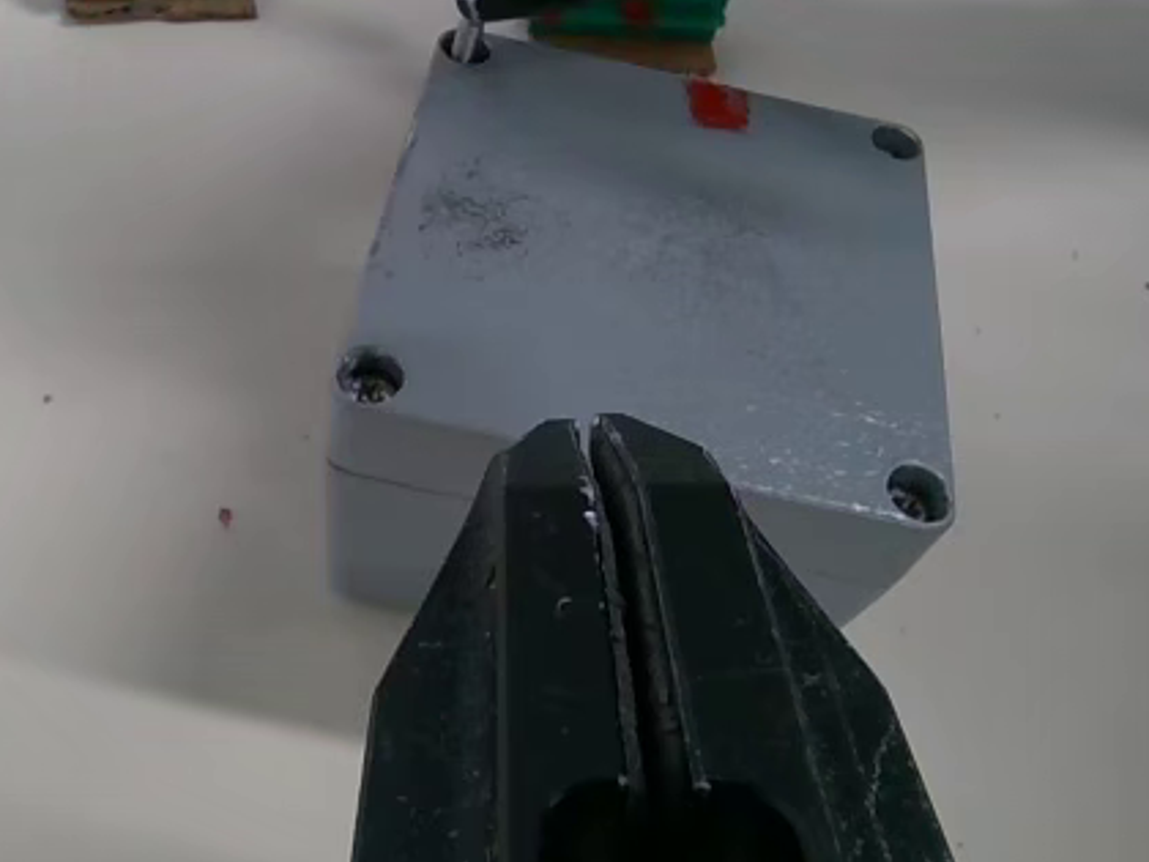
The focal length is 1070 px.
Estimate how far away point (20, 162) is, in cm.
19.3
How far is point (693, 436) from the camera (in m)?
0.122
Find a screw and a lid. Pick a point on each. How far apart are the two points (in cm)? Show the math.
Screw: pixel (469, 36), depth ≈ 14.3 cm
Lid: pixel (663, 275), depth ≈ 12.9 cm
Gap in the image plane ≈ 4.1 cm
Depth gap = 14.3 - 12.9 = 1.4 cm
Distance = √(gap in the image plane² + depth gap²) = √(4.1² + 1.4²) = 4.3 cm
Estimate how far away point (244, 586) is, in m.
0.147
